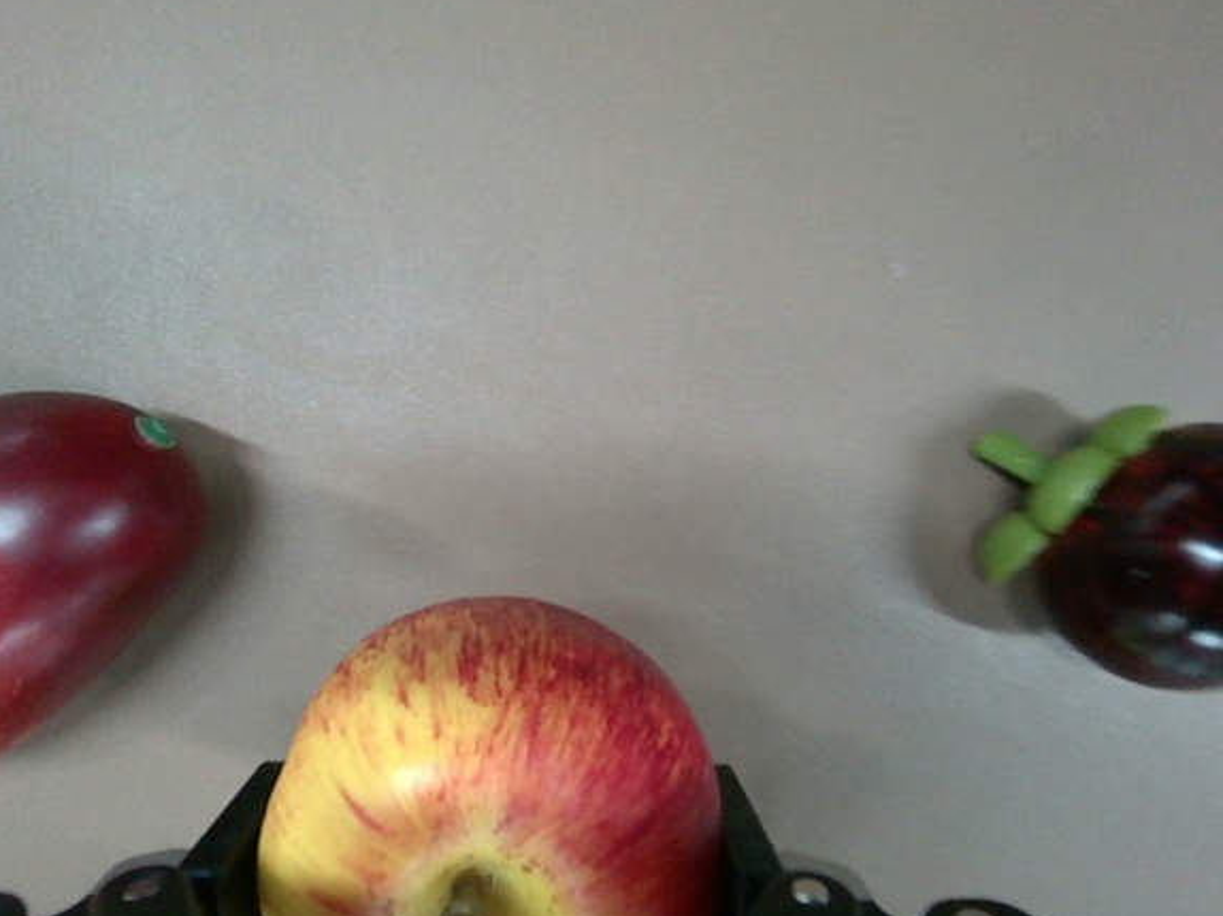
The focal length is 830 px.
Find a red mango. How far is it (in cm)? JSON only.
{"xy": [9, 569], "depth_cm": 16.5}
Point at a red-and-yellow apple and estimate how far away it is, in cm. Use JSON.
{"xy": [501, 802], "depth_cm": 11.0}
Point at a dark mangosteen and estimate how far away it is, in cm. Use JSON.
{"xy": [1140, 552], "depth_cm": 17.8}
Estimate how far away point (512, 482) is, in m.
0.219
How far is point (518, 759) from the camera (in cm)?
11.1
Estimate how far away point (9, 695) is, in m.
0.174
